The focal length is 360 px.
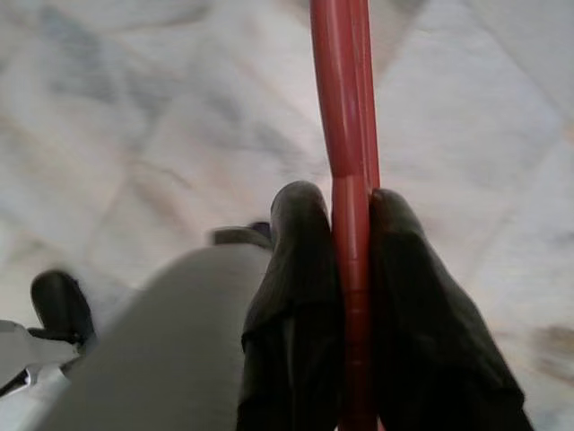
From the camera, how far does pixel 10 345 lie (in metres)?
0.466

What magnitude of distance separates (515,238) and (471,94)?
0.817 ft

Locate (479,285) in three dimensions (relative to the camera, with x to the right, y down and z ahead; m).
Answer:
(0.318, 0.128, 0.604)

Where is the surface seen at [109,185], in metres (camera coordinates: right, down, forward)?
(-0.293, -0.039, 0.584)

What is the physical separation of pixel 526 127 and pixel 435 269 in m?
0.653

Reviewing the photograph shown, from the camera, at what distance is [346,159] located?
73 millimetres

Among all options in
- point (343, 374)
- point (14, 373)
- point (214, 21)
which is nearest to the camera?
point (343, 374)

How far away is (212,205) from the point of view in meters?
0.586

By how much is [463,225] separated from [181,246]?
465 millimetres

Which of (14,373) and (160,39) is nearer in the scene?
(14,373)

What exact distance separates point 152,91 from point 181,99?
0.160ft

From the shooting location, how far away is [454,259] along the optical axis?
598 mm

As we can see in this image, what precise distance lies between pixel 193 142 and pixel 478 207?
47.8cm

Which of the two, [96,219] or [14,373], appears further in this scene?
[96,219]

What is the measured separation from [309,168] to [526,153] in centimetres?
35.7

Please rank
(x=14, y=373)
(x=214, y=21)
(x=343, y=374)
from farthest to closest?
(x=214, y=21) → (x=14, y=373) → (x=343, y=374)

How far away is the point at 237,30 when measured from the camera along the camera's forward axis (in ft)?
1.848

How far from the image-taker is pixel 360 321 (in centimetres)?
6.7

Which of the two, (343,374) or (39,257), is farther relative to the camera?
(39,257)

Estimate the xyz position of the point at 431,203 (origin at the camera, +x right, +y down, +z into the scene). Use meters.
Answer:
(0.231, -0.010, 0.588)

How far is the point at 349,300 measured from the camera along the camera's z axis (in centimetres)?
6.8

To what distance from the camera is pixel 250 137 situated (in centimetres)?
57.7

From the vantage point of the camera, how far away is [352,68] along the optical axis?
72mm
